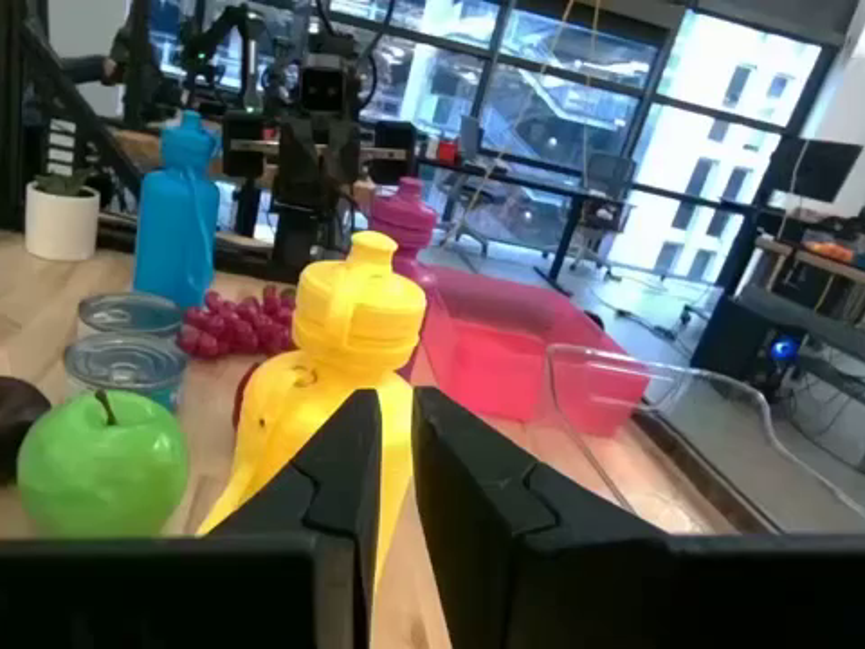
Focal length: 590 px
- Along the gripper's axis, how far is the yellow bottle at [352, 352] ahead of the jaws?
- The axial distance from the jaws to the yellow bottle at [352, 352] is 8.5 cm.
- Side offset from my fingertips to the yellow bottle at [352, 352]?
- To line the gripper up with the yellow bottle at [352, 352], it needs to move 1.0 cm to the left.
